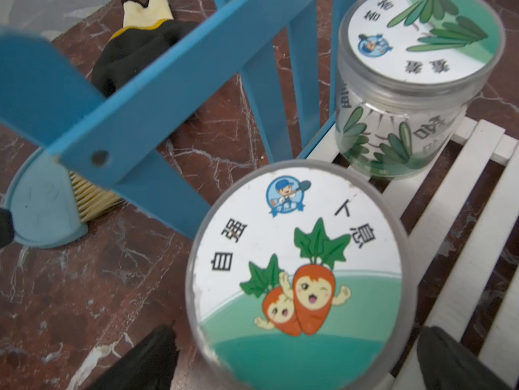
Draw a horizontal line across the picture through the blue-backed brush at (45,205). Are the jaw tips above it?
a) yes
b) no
b
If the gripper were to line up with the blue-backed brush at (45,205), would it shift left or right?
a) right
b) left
b
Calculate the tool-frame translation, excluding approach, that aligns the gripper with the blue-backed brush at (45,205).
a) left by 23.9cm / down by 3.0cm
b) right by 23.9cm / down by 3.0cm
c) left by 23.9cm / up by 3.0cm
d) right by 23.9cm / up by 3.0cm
a
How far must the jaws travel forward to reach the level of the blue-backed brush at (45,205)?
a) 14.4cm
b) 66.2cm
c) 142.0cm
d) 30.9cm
a
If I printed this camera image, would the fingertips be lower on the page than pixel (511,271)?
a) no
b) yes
b
